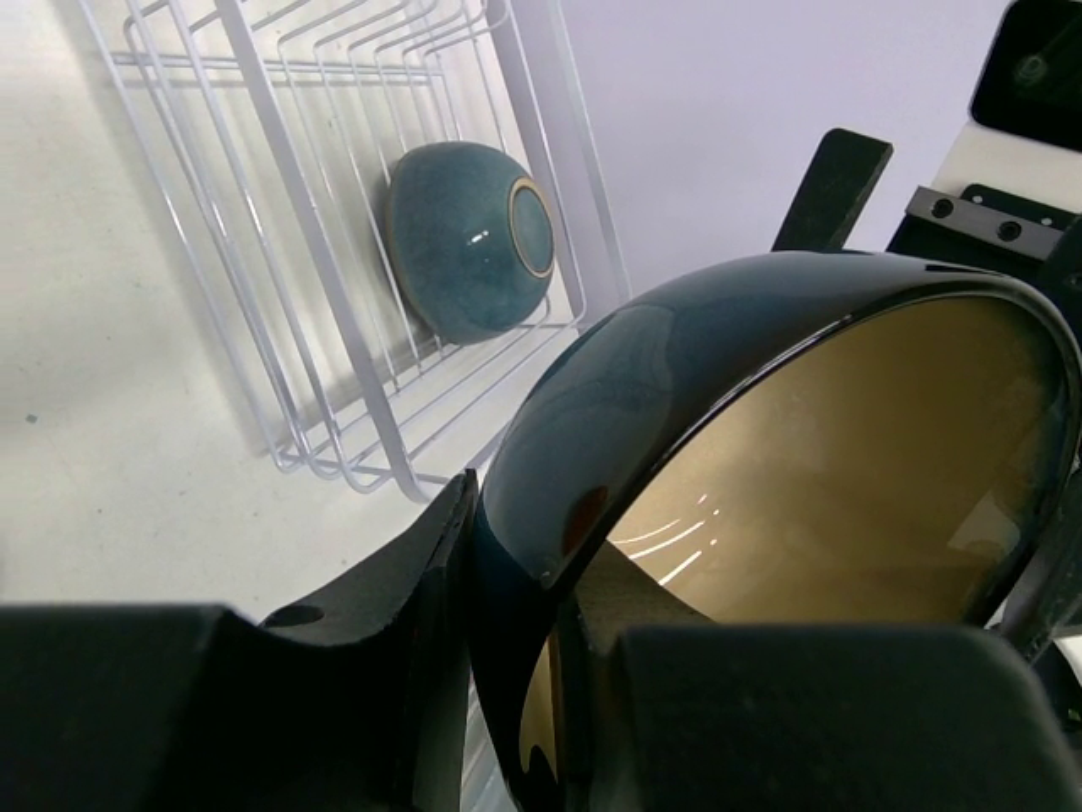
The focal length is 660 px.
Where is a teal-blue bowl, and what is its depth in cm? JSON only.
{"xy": [467, 229], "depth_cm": 40.7}
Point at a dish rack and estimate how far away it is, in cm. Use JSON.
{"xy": [276, 110], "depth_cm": 23.0}
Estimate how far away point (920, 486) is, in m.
0.162
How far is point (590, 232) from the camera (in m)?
0.710
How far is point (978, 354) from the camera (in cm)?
13.4
